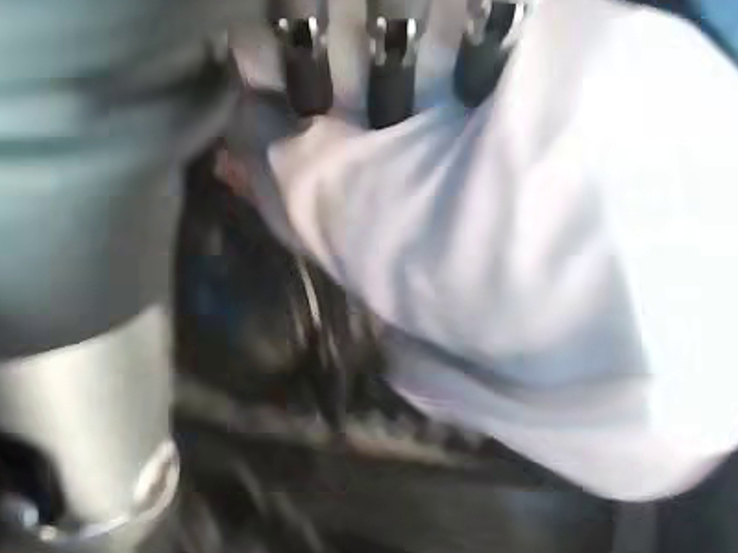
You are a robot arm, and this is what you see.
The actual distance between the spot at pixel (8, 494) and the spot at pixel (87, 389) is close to 2.1 centimeters.
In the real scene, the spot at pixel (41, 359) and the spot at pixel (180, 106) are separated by 3.2 centimeters, point to point.
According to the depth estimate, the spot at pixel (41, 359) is 6.2 centimeters from the camera.
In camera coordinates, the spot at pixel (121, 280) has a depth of 6.3 centimeters.
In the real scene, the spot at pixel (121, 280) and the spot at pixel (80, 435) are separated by 2.2 centimeters, point to point.
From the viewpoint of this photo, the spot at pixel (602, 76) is 12.9 centimeters away.
